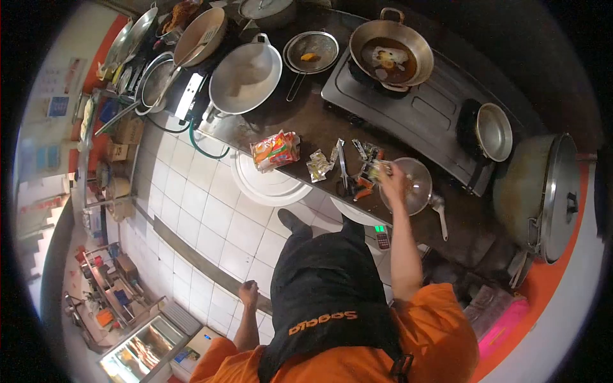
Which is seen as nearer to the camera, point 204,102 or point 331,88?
point 331,88

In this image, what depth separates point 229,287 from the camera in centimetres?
163.5

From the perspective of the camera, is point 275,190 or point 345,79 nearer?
point 345,79

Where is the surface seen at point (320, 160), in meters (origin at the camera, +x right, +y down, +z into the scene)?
(0.027, -0.114, 0.695)

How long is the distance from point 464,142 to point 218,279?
84.27 inches

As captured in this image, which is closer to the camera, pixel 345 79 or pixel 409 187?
pixel 345 79

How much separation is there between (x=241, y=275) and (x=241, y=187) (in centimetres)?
101.1

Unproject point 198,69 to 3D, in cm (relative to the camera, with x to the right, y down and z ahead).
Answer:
(-50.0, -54.4, 62.3)

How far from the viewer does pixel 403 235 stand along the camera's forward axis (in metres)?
0.455

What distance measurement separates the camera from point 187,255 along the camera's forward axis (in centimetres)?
170.0

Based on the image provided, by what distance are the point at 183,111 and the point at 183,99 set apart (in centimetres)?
6.6

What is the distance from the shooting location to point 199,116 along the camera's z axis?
2.516 ft

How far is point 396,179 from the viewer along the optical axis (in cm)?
50.0

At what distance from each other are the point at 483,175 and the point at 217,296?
2.341 metres

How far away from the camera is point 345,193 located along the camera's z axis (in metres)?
0.708

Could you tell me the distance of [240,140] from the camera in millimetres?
737

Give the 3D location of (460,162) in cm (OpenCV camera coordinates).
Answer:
(52.1, -10.8, 53.5)

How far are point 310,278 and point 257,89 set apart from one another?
0.721 meters

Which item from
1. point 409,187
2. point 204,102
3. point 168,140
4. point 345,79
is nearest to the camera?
point 345,79

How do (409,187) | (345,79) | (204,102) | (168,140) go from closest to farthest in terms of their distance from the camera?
(345,79)
(409,187)
(204,102)
(168,140)

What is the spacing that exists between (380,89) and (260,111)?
452 mm

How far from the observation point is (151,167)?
164.0 centimetres

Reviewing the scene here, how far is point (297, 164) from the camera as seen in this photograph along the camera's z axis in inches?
27.86
